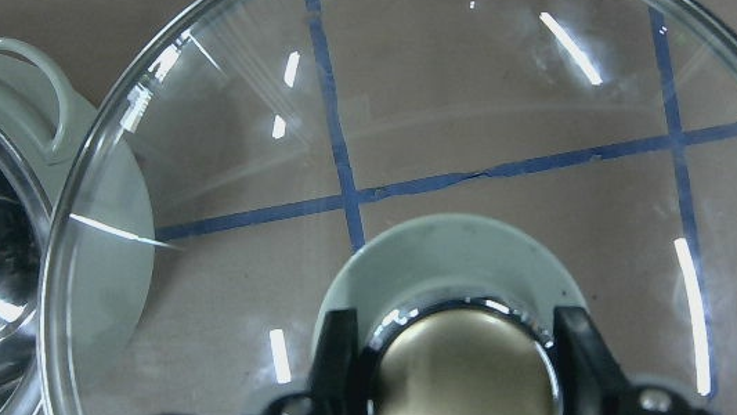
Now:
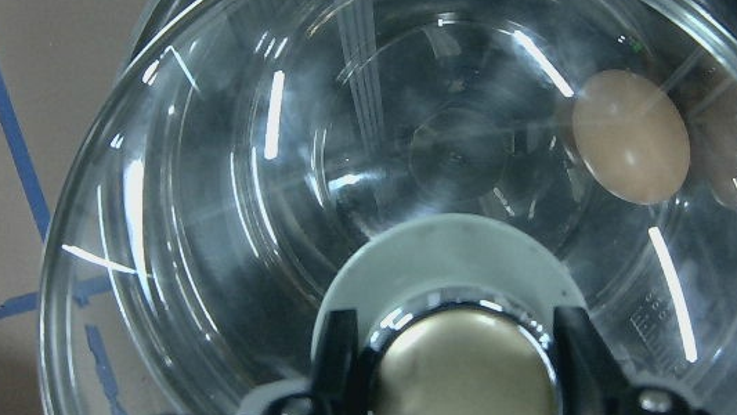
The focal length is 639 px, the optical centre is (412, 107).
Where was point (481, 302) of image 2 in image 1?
moved
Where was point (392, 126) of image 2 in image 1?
out of view
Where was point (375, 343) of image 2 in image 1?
moved
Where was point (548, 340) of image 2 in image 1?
moved
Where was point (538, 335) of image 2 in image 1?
moved
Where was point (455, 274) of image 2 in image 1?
moved
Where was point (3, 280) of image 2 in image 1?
out of view
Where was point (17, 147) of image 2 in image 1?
out of view
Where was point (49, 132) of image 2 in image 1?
out of view
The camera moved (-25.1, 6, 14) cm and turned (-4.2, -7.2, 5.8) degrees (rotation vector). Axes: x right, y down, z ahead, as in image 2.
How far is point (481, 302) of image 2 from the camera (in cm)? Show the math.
Same point in image 1: it moved, so can't triangulate
Depth: about 14.0 cm
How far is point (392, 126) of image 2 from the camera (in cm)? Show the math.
Same point in image 1: out of view, so can't triangulate
Depth: about 27.3 cm
